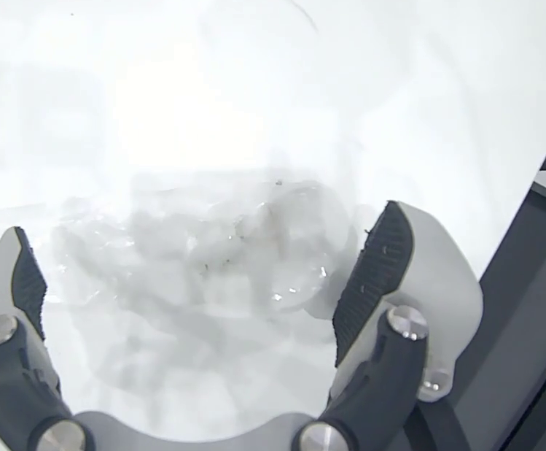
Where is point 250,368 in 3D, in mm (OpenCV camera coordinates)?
(-10, 59, 144)

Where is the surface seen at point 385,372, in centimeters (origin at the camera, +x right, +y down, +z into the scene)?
(2.2, 2.9, 7.4)

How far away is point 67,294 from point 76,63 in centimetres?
9.2

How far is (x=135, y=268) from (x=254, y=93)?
0.081 m

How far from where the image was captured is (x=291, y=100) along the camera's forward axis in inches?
5.01

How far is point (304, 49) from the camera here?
124 mm

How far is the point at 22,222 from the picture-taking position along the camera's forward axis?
0.126 meters

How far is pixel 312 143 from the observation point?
0.131 m

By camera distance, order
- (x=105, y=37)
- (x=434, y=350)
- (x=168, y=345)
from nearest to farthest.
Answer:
(x=434, y=350), (x=105, y=37), (x=168, y=345)

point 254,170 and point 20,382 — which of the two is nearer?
point 20,382

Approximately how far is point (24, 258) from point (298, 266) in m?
0.095

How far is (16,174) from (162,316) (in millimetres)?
83

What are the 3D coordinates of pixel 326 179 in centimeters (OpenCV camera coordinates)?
(1.8, -1.6, 13.3)

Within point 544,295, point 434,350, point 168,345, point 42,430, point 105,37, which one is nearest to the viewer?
point 42,430

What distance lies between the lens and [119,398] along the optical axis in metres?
0.141

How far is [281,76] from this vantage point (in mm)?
125

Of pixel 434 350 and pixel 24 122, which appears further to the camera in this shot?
pixel 24 122

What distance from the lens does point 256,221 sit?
0.134m

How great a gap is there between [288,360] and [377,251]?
0.218 feet

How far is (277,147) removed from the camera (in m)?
0.130

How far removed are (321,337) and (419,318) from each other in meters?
0.068

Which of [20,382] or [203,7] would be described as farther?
[203,7]

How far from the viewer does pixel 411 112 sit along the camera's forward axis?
13.1cm
